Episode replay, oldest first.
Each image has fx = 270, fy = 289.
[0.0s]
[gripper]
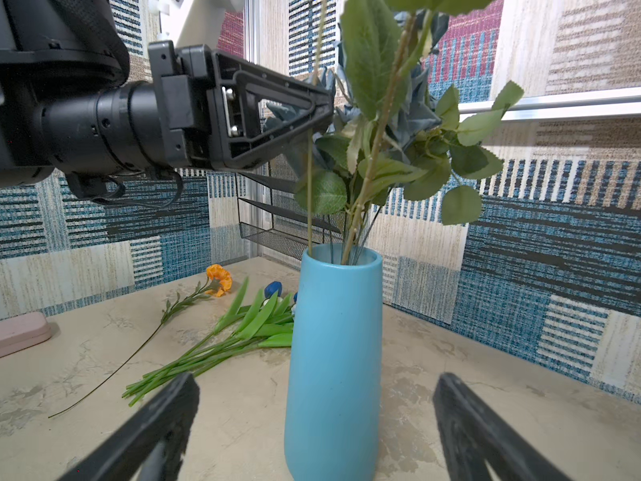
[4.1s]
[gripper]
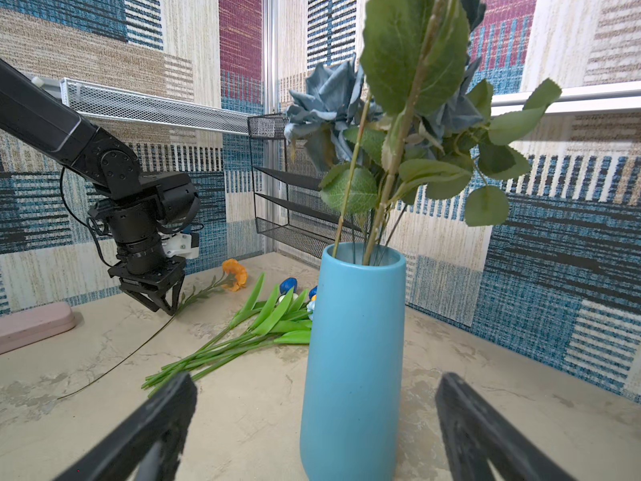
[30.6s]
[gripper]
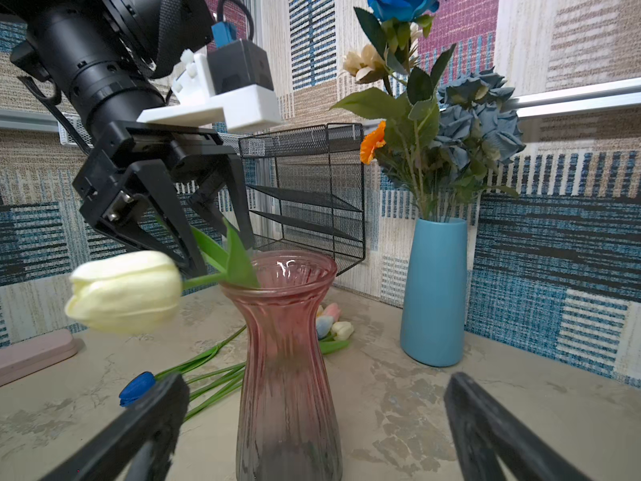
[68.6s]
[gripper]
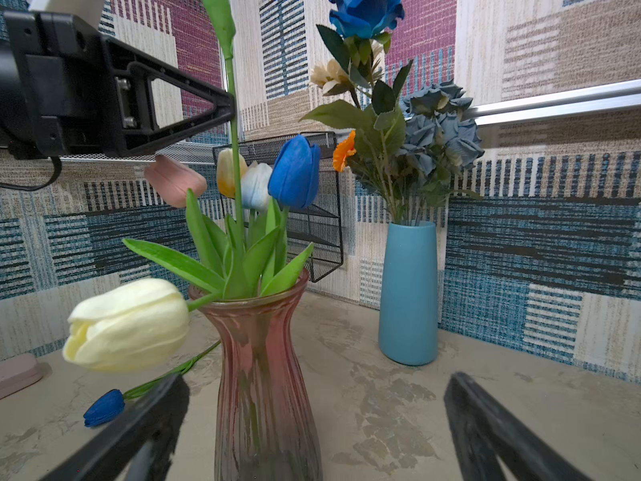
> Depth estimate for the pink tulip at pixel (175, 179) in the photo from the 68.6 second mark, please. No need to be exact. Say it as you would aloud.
Twenty-two centimetres.
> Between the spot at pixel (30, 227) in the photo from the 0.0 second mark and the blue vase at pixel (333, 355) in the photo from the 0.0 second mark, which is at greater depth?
The spot at pixel (30, 227) in the photo from the 0.0 second mark.
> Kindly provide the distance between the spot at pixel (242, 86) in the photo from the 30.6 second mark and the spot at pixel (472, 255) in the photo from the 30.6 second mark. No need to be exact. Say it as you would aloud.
Fifty-four centimetres.
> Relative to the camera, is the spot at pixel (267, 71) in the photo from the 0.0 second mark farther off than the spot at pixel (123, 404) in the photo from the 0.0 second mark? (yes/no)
No.
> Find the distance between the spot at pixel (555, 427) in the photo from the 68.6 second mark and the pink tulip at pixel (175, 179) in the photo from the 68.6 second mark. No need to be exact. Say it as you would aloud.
Fifty centimetres.
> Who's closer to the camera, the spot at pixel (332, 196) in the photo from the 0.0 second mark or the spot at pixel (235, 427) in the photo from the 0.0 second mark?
The spot at pixel (332, 196) in the photo from the 0.0 second mark.
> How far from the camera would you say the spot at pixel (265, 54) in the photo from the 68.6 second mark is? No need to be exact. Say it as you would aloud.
Seventy-four centimetres.
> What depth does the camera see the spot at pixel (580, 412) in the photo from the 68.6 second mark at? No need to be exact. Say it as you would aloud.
Thirty-six centimetres.
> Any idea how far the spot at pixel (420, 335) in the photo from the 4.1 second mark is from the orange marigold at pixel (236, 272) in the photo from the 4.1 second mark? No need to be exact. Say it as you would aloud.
Forty-two centimetres.
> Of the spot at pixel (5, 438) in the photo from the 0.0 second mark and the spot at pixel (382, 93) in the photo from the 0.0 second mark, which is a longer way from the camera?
The spot at pixel (5, 438) in the photo from the 0.0 second mark.
